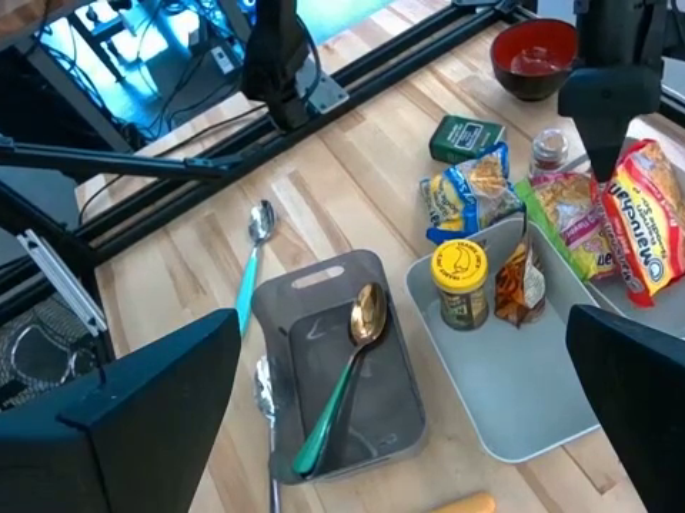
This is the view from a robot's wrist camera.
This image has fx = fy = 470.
From the camera's view, would pushing the packet @ (648, 214) on its right side make it slide toward the yellow-lidded jar @ (460, 278)?
=> yes
Fill the blank with left or right so the sentence is correct for the camera view: 'The gripper is not to the ___ of the yellow-lidded jar @ (460, 278).'
=> right
Want the packet @ (648, 214) farther from the image centre? Push it from which side, right or left?
=> left
